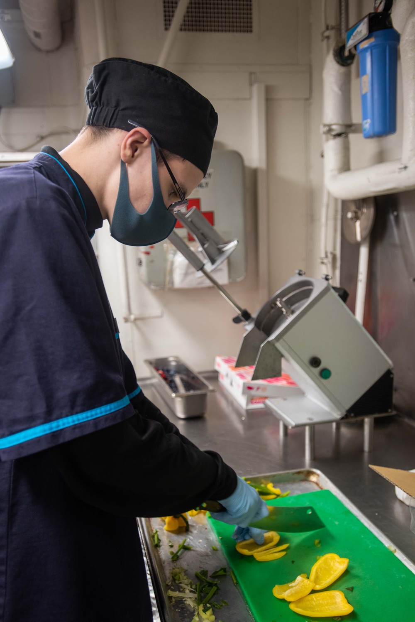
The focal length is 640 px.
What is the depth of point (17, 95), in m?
2.386
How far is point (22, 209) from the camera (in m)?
0.878
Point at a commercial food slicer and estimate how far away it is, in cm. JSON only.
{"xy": [303, 348], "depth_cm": 150.2}
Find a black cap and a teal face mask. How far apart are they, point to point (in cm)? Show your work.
Black cap: pixel (152, 107), depth ~ 100.6 cm
Teal face mask: pixel (145, 221), depth ~ 106.6 cm
Difference in the image plane ~ 17.2 cm
Depth difference = 106.6 - 100.6 = 6.0 cm
Distance = sqrt(difference in the image plane**2 + depth difference**2) = sqrt(17.2**2 + 6.0**2) = 18.2 cm
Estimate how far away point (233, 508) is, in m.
1.197
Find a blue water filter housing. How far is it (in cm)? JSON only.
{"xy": [378, 81], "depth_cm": 160.9}
